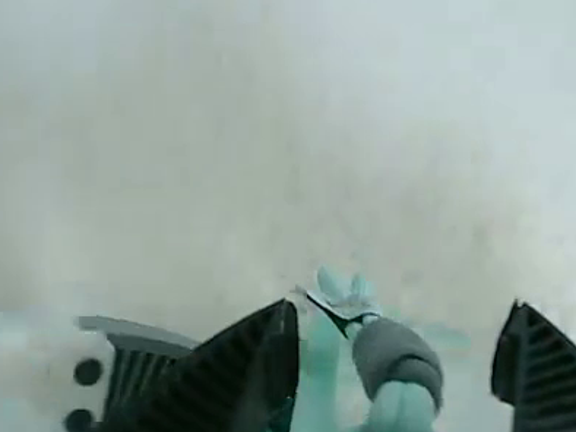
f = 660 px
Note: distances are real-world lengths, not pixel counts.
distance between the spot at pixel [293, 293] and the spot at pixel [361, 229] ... 4.7 centimeters
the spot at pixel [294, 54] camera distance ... 35.0 centimeters
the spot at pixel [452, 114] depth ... 33.6 centimeters
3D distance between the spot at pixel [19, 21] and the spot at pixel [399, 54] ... 20.3 centimeters
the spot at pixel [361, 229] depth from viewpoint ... 32.6 centimeters
